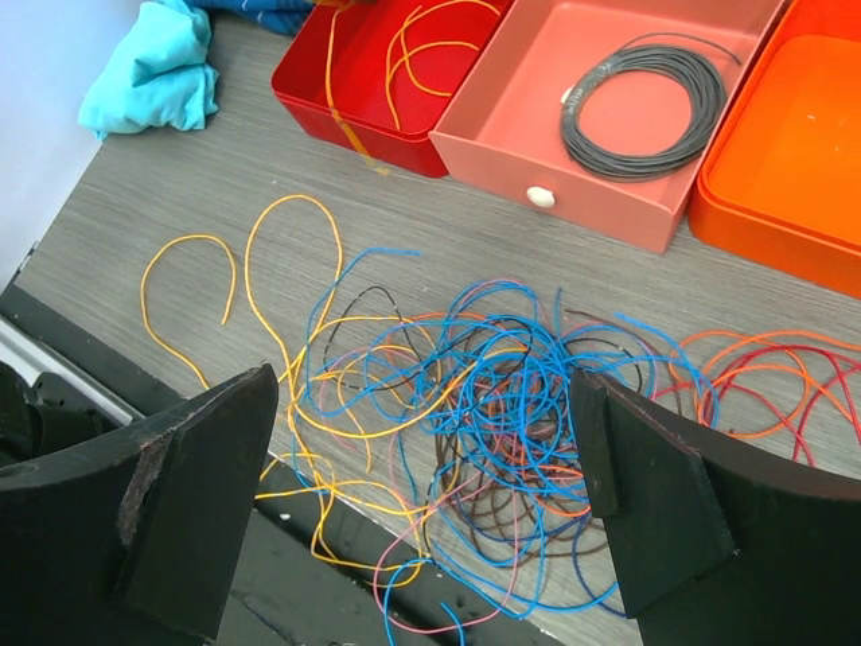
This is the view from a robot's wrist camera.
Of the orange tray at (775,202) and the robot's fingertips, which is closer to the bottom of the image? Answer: The robot's fingertips.
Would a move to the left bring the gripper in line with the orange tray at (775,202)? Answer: No.
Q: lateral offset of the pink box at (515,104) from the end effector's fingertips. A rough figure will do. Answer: 7 cm to the right.
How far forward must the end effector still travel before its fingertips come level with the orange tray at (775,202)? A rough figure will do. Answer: About 21 cm.
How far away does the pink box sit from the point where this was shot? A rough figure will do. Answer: About 45 cm.
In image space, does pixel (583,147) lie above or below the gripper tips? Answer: Above.
